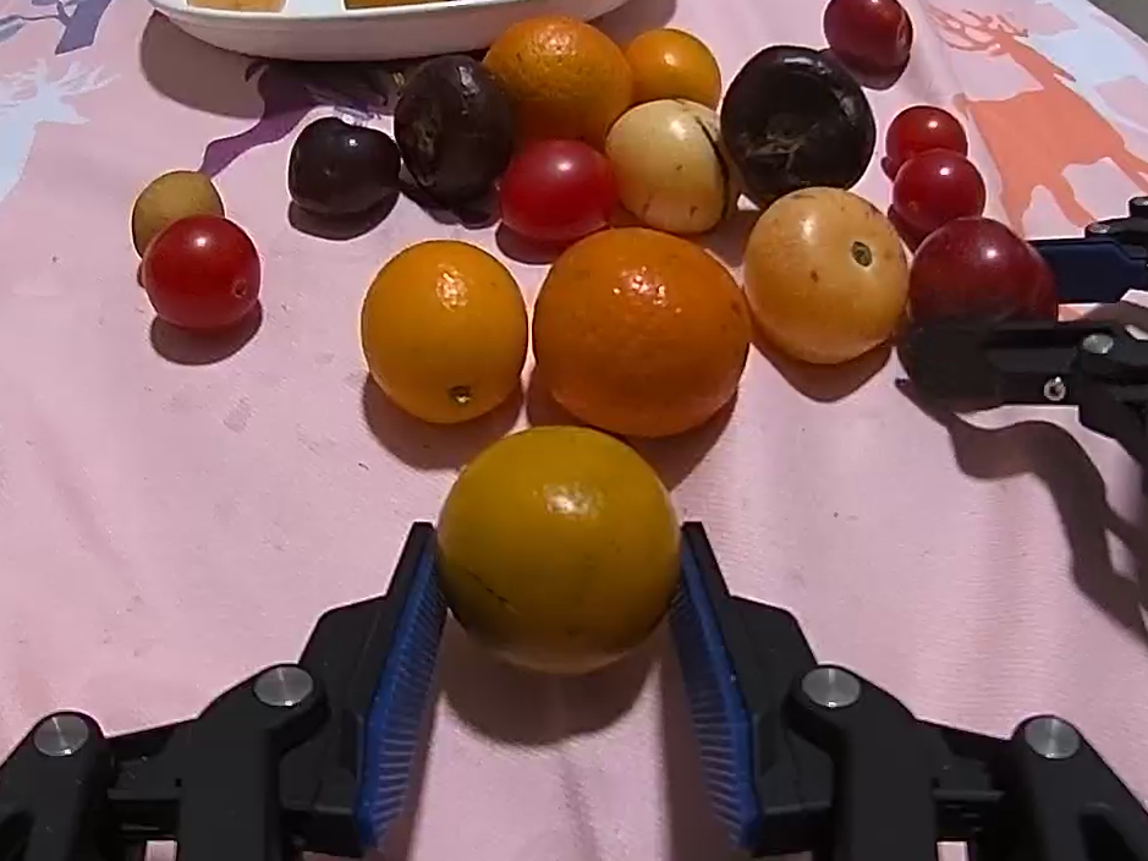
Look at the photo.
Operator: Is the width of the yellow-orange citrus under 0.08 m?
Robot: yes
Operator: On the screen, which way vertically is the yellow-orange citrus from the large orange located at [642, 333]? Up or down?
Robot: down
